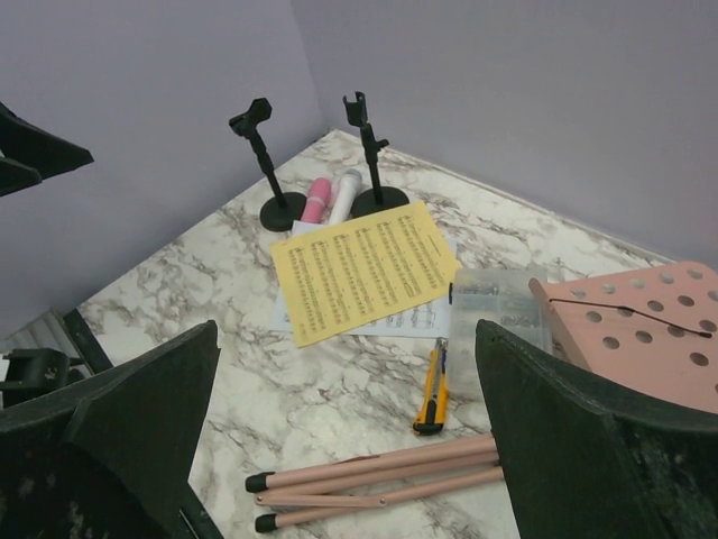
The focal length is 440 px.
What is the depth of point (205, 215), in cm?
100.4
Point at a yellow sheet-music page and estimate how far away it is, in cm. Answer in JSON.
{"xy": [350, 274], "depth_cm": 76.1}
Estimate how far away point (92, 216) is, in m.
0.831
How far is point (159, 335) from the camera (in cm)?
76.7
